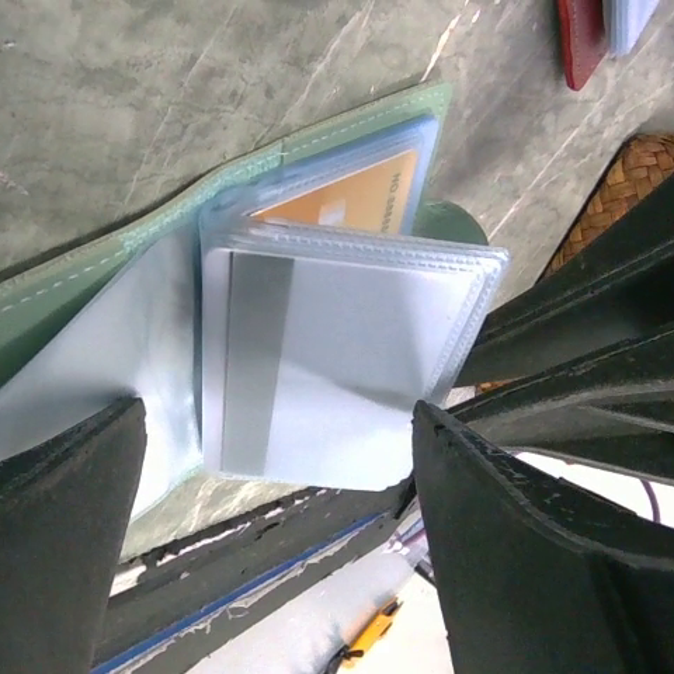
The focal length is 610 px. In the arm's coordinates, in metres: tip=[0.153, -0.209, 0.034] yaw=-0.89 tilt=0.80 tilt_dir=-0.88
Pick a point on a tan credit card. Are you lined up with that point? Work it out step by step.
Tan credit card: at (360, 202)
Going straight down, the gripper lands at: (257, 396)
Gap right in the image ≈ 0.046 m
Gap up in the image ≈ 0.028 m
Image right, in the arm's axes = (cos(yaw), sin(yaw)) = (cos(-0.89), sin(-0.89)) = (0.629, -0.777)
Image up, in the arm's axes = (-sin(yaw), cos(yaw)) = (0.777, 0.629)
Move = gap right * image right + gap up * image up = 0.046 * (0.629, -0.777) + 0.028 * (0.777, 0.629) = (0.051, -0.018) m
New position = tip + move = (0.153, -0.209) + (0.051, -0.018) = (0.204, -0.227) m
Distance to move = sqrt(0.051^2 + (-0.018)^2) = 0.054 m
Lined up (within 0.02 m)? 0.054 >= 0.02, so no
